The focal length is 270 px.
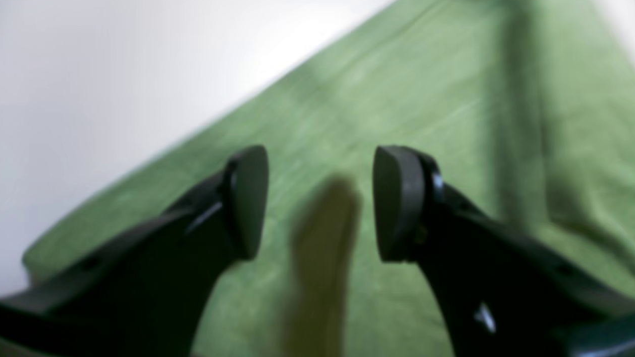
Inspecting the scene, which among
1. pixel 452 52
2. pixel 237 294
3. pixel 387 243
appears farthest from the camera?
pixel 452 52

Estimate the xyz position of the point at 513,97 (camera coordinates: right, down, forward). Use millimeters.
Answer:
(146, -61, 199)

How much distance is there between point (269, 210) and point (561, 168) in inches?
9.26

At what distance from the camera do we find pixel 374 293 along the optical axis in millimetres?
147

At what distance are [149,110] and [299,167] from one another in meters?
0.069

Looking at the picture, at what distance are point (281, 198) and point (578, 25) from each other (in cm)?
31.2

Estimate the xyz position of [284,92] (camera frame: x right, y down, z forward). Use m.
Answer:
(-0.017, -0.043, 0.138)

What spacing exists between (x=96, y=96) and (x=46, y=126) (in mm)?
20

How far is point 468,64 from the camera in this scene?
0.609 feet

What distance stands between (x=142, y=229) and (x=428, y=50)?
183 millimetres

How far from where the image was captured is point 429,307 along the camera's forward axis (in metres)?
0.158

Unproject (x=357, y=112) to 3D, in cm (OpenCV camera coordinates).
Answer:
(2.3, -3.6, 15.1)

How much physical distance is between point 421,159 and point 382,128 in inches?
2.96

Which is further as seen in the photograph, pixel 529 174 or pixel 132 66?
pixel 529 174

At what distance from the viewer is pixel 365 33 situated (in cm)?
15.8

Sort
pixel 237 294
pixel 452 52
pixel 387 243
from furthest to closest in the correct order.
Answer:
pixel 452 52 → pixel 237 294 → pixel 387 243

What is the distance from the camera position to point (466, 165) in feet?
0.582

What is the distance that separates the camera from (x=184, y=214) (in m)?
0.071

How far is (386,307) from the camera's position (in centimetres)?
14.9

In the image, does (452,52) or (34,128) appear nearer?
(34,128)

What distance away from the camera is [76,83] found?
0.108 meters

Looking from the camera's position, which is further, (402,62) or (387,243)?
(402,62)

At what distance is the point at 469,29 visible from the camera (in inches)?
7.44
